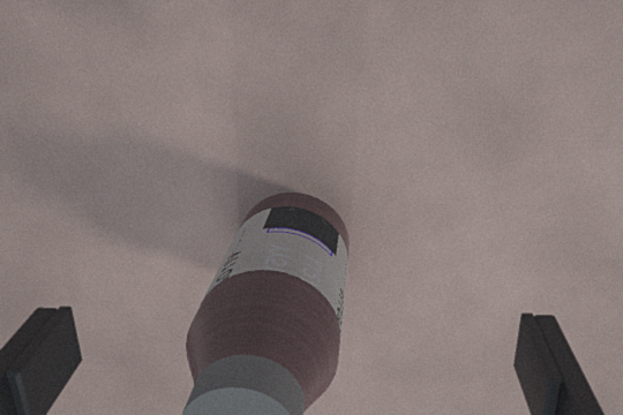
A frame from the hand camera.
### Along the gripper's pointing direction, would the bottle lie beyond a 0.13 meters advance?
No

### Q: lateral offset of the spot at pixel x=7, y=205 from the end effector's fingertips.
Roughly 0.133 meters to the left.

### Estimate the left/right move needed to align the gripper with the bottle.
Roughly 0.014 meters to the left.

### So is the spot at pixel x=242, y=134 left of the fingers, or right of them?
The spot at pixel x=242, y=134? left.

